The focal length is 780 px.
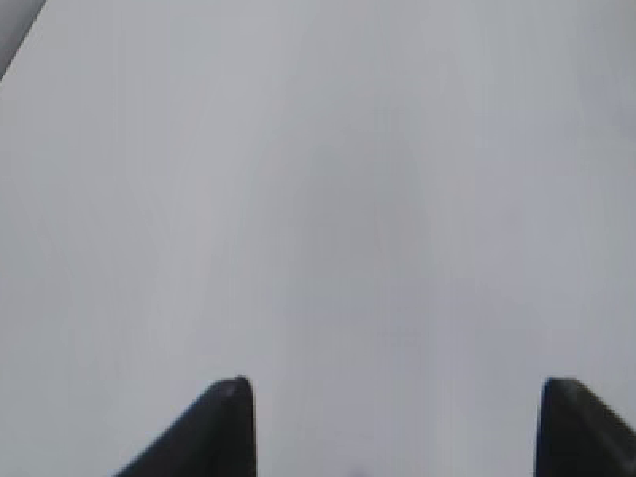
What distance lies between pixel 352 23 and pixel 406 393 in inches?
10.71

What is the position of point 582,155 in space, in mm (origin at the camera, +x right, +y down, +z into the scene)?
(138, -43, 399)

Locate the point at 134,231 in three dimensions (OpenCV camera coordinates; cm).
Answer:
(-9.0, -0.4, 39.5)

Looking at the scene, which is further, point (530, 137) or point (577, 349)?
point (530, 137)

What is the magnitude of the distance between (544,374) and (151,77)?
0.971 ft

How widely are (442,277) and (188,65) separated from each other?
8.84 inches

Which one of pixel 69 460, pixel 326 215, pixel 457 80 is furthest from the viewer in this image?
pixel 457 80

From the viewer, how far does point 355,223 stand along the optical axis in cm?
38.3

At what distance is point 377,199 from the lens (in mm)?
392

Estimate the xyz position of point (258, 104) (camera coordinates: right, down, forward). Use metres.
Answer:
(-0.034, -0.077, 0.453)

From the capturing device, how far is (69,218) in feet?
1.331

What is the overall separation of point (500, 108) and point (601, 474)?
0.364 metres

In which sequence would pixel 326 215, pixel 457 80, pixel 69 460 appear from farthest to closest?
pixel 457 80, pixel 326 215, pixel 69 460

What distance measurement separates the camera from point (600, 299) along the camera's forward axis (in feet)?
1.107

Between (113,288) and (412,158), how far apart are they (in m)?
0.163

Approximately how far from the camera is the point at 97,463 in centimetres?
31.3

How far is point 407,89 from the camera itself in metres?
0.449

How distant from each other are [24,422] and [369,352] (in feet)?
0.467

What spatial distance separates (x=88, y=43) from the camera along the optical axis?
1.674 ft

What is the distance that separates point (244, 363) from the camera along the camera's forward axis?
33.6 centimetres

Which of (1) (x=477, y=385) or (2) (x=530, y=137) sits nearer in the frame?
(1) (x=477, y=385)

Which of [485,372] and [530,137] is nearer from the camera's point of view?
[485,372]

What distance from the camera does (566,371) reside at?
12.43 inches
